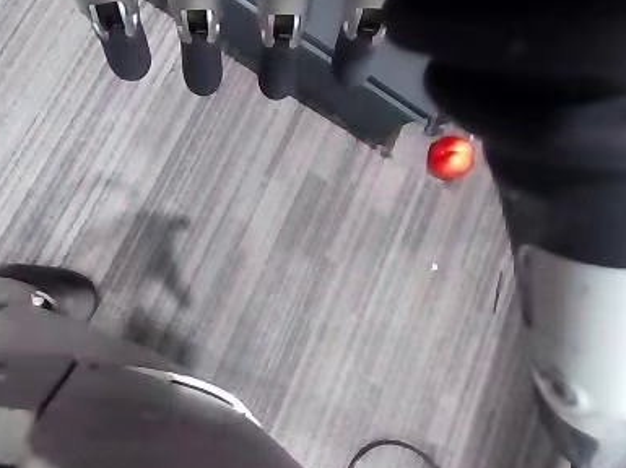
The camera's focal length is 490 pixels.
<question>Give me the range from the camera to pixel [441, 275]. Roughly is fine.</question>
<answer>77 centimeters.</answer>
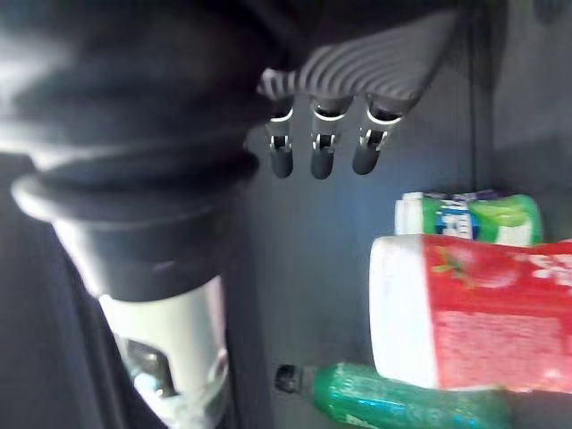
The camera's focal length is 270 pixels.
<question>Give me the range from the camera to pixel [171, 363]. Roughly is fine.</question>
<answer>7 centimeters.</answer>
